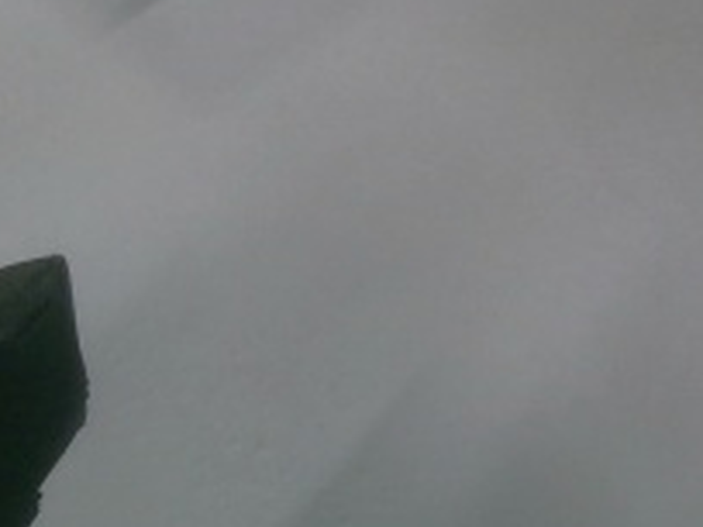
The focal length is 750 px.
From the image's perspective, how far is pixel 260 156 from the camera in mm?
187

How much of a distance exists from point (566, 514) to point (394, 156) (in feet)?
0.29

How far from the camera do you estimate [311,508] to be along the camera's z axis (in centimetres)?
13.7

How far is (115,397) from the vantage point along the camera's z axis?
0.16 meters

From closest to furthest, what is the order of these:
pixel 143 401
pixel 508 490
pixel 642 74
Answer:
pixel 508 490
pixel 143 401
pixel 642 74

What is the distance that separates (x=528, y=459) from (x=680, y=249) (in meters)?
0.06

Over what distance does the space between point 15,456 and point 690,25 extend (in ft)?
0.60

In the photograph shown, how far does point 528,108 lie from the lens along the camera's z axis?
0.593ft

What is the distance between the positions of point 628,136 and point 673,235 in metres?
0.03

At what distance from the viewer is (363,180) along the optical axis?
0.581 feet

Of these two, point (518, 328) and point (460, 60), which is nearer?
point (518, 328)

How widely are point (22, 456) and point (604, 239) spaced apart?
4.74 inches

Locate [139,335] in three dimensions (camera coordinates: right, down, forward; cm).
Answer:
(-4.6, 1.6, 16.4)

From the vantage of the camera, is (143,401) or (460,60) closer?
(143,401)

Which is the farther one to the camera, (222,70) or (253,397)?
(222,70)

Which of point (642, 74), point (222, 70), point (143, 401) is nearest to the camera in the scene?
point (143, 401)

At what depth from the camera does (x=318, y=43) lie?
0.679 ft

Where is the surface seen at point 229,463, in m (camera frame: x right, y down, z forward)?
(-0.023, 0.038, 0.145)

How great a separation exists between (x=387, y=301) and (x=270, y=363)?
0.03m

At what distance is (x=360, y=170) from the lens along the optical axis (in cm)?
17.9

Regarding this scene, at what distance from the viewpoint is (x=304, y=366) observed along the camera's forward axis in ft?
0.50

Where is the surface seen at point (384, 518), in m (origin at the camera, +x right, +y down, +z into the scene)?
(0.006, 0.045, 0.134)

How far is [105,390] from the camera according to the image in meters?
0.16
